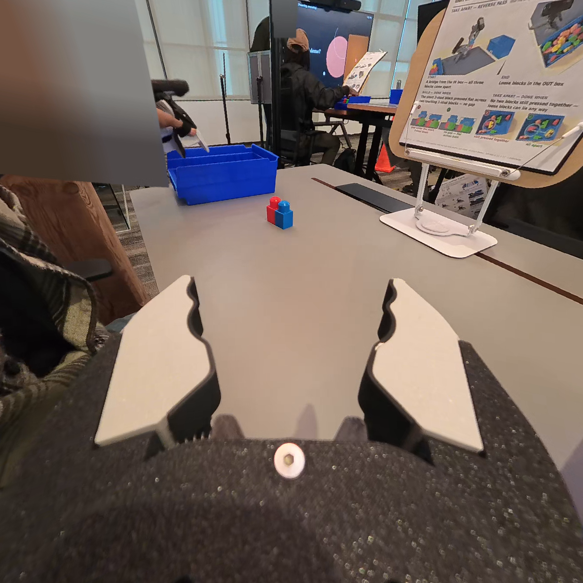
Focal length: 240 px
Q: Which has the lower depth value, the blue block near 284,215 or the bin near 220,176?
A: the blue block
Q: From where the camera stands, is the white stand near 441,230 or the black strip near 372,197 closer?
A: the white stand
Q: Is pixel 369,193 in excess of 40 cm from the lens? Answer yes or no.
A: yes
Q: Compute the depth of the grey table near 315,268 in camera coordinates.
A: about 46.2 cm
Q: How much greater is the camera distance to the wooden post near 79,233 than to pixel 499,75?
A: about 36.8 cm
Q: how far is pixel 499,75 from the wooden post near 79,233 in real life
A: about 108.6 cm
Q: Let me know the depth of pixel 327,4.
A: about 347.7 cm
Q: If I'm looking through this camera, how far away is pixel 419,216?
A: about 63.2 cm
